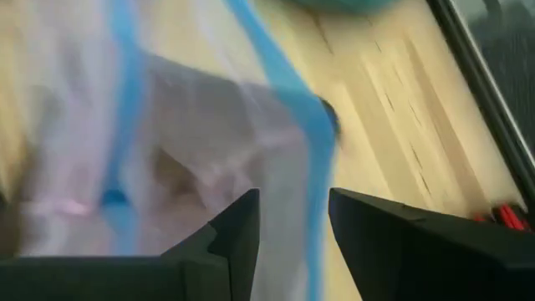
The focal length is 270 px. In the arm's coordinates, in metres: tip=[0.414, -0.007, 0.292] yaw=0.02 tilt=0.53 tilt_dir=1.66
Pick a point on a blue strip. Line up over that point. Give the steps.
Blue strip: pixel (318, 167)
Going straight down, the gripper lands at: (283, 199)
Offset right in the image ≈ 0.053 m
Offset up in the image ≈ 0.047 m
Image right, in the arm's axes = (cos(yaw), sin(yaw)) = (cos(0.02), sin(0.02)) = (1.000, 0.020)
Image up, in the arm's axes = (-sin(yaw), cos(yaw)) = (-0.020, 1.000)
Move = offset right * image right + offset up * image up = 0.053 * (1.000, 0.020) + 0.047 * (-0.020, 1.000) = (0.052, 0.048) m
Target = tip + move = (0.414, -0.007) + (0.052, 0.048) = (0.466, 0.041) m
Distance to move = sqrt(0.052^2 + 0.048^2) = 0.071 m
Lined up before the move (within 0.02 m)? 0.071 >= 0.02, so no
